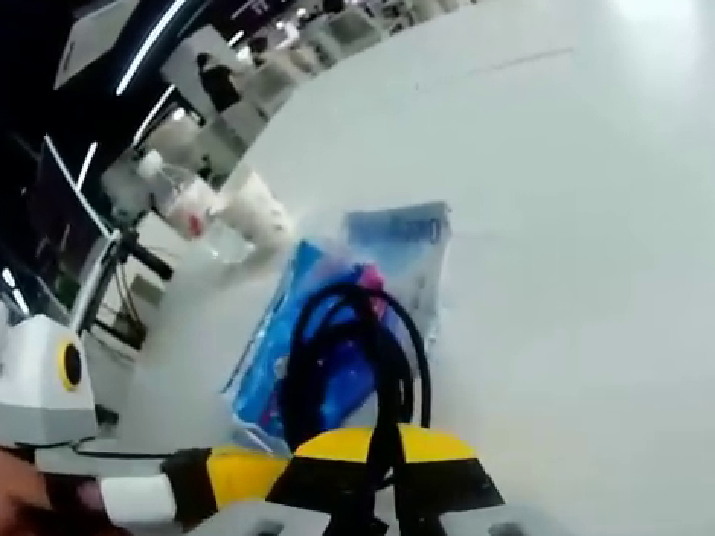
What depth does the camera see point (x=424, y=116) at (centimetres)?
about 34.5 centimetres

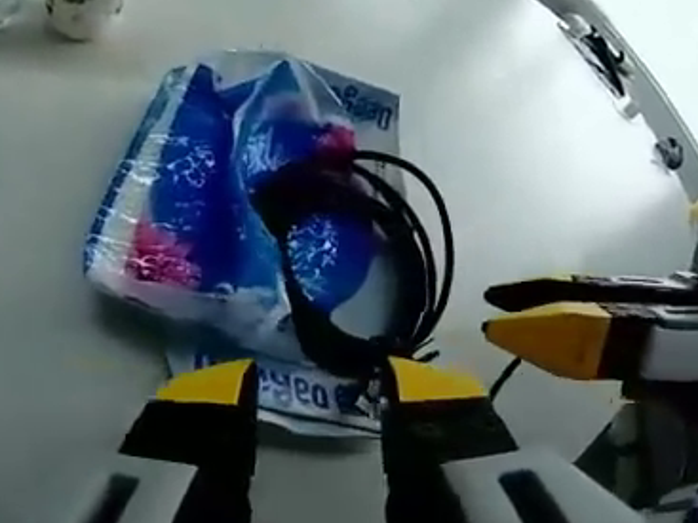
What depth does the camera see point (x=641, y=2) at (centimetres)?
about 157.0 centimetres

